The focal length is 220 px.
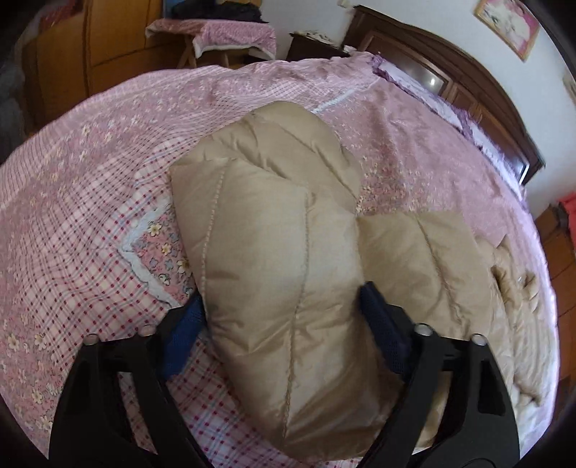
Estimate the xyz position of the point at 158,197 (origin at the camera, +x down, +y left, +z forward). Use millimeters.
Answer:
(-23, 83, 126)

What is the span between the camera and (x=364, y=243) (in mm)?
138

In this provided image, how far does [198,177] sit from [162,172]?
4.6cm

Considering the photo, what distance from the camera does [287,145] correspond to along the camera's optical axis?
5.86 inches

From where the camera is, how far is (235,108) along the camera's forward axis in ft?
0.71

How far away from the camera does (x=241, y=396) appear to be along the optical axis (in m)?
0.07

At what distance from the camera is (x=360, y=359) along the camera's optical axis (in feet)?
0.30

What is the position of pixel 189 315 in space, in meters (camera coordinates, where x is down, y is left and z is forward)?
(0.035, 0.041, 0.083)

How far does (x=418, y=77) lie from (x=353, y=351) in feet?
5.90

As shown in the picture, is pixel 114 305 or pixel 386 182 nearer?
pixel 114 305

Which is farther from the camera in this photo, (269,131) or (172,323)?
(269,131)

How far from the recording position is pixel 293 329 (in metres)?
0.09

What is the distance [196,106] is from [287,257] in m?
0.20

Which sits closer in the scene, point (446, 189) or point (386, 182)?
point (386, 182)

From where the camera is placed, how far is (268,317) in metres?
0.09

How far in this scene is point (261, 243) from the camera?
96mm

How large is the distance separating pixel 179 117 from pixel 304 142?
130 mm
